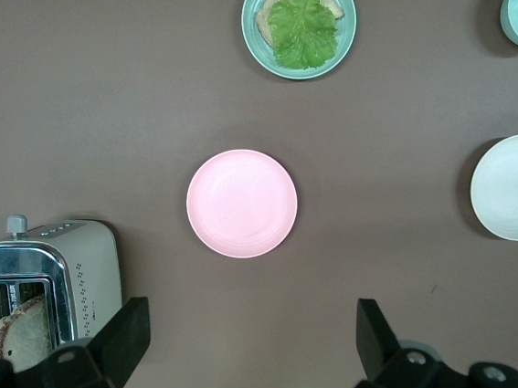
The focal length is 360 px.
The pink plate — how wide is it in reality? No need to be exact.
The real-world width of the pink plate is close to 20 cm.

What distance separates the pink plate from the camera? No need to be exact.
Along the camera's viewing axis, the pink plate is 66 cm out.

